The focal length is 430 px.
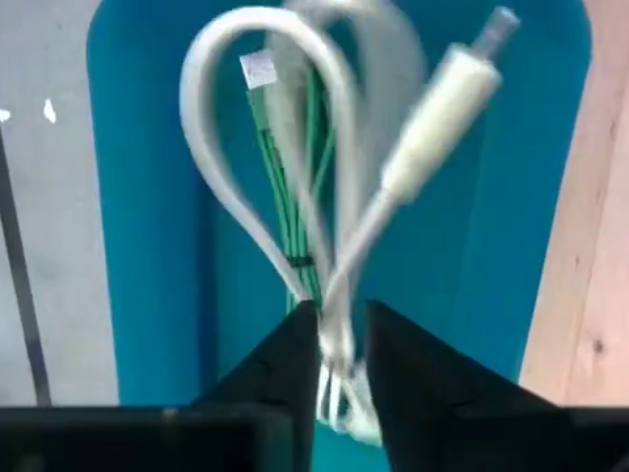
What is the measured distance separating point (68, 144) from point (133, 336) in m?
1.236

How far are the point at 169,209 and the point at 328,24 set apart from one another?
0.087m

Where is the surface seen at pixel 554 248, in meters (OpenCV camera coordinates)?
(0.090, 0.005, 0.162)

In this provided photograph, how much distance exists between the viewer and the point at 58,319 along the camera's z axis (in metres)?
1.354

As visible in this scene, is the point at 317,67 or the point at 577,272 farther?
the point at 577,272

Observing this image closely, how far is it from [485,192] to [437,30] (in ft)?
0.199

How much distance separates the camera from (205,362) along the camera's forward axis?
7.60 inches

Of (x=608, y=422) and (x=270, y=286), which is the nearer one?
(x=608, y=422)

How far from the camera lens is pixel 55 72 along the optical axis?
1.116m

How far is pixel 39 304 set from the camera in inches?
53.46

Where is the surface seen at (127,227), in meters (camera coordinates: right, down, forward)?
(-0.061, -0.003, 0.135)

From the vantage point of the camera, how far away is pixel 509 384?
0.213 feet

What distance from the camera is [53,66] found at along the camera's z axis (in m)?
1.114

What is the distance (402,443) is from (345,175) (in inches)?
3.21

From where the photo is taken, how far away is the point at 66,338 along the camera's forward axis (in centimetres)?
136.9

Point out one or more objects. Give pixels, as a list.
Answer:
- white USB cable [202, 138]
- green cable [295, 197]

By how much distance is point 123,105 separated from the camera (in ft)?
0.419

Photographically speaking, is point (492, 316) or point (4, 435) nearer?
point (4, 435)
